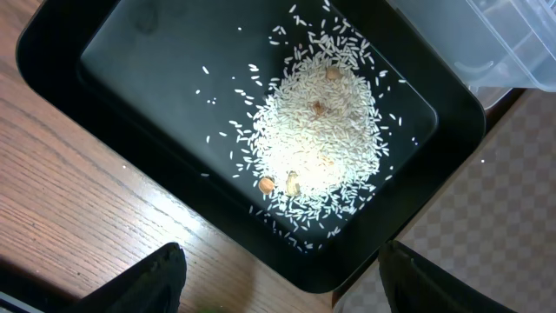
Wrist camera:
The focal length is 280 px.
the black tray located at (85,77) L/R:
Left
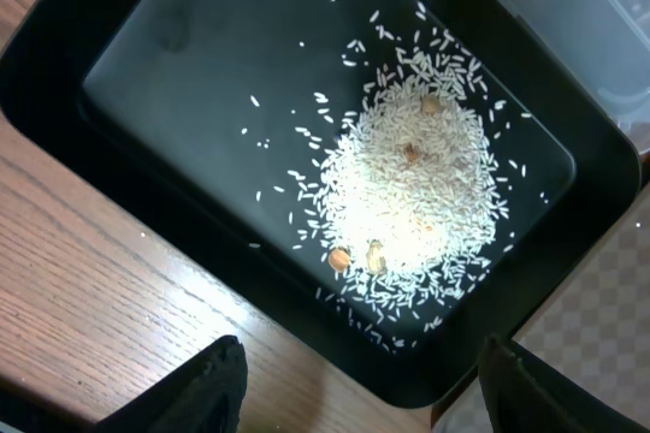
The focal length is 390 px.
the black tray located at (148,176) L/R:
Left
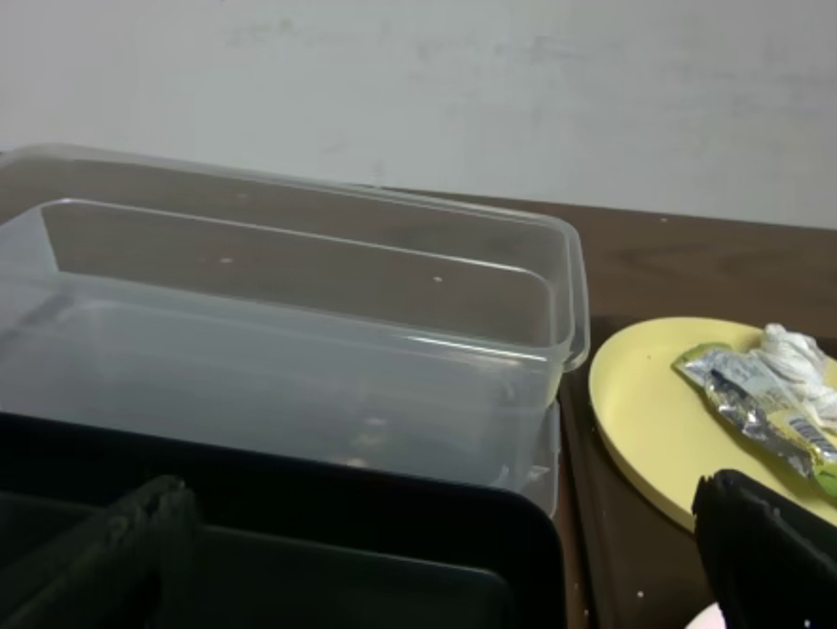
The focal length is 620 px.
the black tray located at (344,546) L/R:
Left
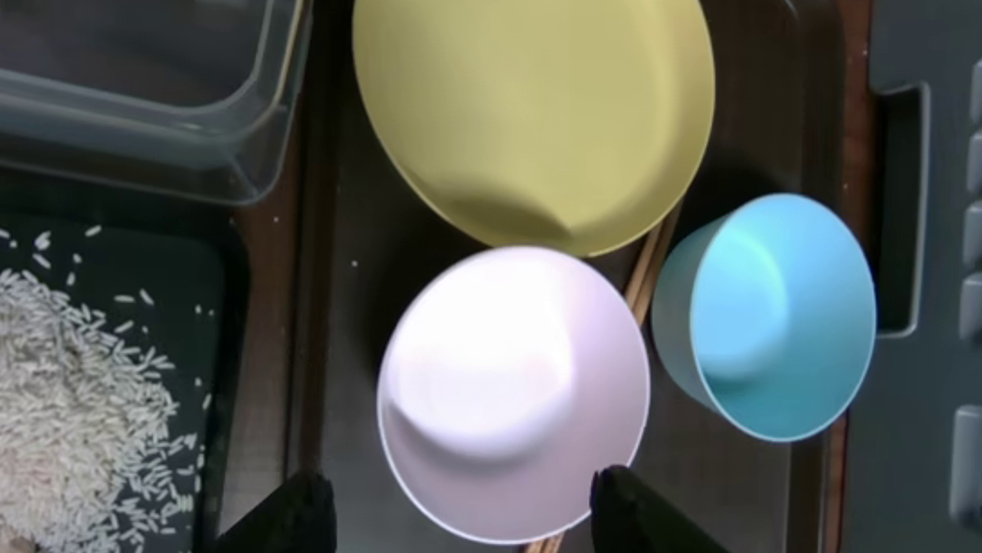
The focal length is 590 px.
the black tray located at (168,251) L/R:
Left
